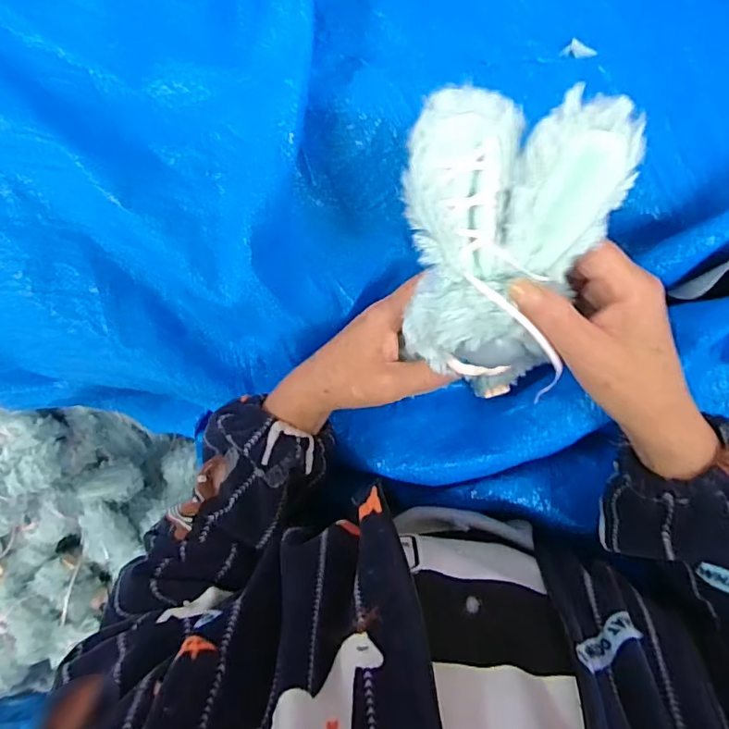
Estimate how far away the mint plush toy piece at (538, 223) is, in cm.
29.2
